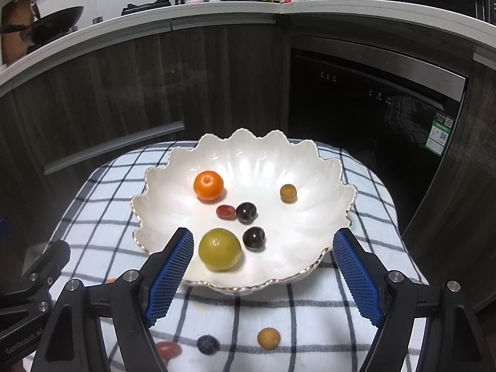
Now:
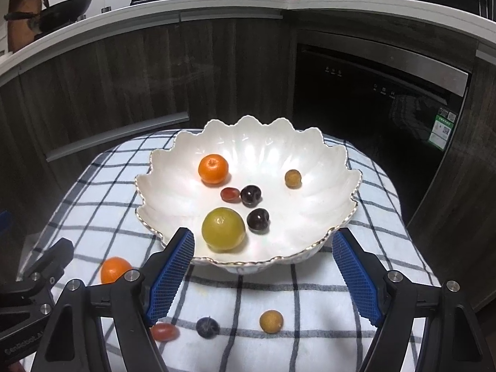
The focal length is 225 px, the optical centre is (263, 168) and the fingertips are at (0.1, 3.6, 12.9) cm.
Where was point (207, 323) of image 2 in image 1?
[207, 341]
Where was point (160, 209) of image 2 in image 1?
[157, 229]
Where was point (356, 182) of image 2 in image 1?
[351, 199]
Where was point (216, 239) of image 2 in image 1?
[213, 260]
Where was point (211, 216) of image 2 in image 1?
[206, 238]
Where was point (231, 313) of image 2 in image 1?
[230, 330]
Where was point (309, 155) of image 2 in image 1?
[304, 168]
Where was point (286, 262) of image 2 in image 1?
[281, 283]
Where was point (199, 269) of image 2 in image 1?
[197, 289]
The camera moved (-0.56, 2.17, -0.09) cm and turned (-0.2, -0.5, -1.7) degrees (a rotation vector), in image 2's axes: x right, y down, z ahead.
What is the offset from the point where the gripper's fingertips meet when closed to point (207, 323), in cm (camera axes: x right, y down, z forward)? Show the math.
Match in image 1: (207, 341)
Lens distortion: too large to triangulate
Depth ≈ 16.6 cm
Right of the camera ≈ -5.2 cm
Down from the camera ≈ 14.3 cm
From the fingertips = (right, down, depth) - fingertips = (-5.2, 14.3, 16.6) - (0.1, 3.6, 12.9) = (-5.3, 10.7, 3.7) cm
Between the fingers? no
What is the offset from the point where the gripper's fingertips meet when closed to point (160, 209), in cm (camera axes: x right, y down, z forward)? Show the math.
Match in image 1: (157, 229)
Lens distortion: too large to triangulate
Depth ≈ 25.9 cm
Right of the camera ≈ -13.0 cm
Down from the camera ≈ 5.2 cm
From the fingertips = (right, down, depth) - fingertips = (-13.0, 5.2, 25.9) - (0.1, 3.6, 12.9) = (-13.1, 1.6, 13.0) cm
Between the fingers? no
